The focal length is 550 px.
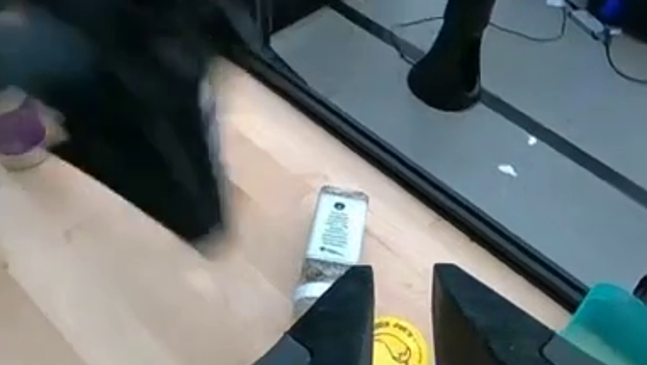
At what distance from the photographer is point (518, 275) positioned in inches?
18.76

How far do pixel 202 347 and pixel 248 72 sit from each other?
311 mm

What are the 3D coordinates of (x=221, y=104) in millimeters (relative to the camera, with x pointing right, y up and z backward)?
(-105, 81, -577)

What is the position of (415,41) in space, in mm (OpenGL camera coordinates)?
(342, 522, -2030)

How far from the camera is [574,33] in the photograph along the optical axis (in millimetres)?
2141

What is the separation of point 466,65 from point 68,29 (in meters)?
1.701

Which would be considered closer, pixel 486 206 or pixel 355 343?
pixel 355 343

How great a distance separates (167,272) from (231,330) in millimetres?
75

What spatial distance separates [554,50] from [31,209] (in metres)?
2.024

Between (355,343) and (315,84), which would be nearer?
(355,343)

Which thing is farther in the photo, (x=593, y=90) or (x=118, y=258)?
(x=593, y=90)

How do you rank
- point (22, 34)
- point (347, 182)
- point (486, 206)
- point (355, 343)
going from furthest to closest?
point (486, 206) > point (347, 182) > point (22, 34) > point (355, 343)

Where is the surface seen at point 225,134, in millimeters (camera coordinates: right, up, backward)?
(-97, 47, -551)

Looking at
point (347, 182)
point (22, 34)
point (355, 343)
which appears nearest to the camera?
point (355, 343)

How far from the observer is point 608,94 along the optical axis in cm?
193.0

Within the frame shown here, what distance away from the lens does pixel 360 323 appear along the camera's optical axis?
77mm

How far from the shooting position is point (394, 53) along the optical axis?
197.8 centimetres

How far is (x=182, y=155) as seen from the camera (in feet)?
0.731

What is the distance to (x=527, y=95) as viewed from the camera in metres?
1.888

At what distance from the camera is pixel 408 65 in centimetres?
194.2

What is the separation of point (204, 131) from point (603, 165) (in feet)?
5.750

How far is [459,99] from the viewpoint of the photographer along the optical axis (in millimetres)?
1798

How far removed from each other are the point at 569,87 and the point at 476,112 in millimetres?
407
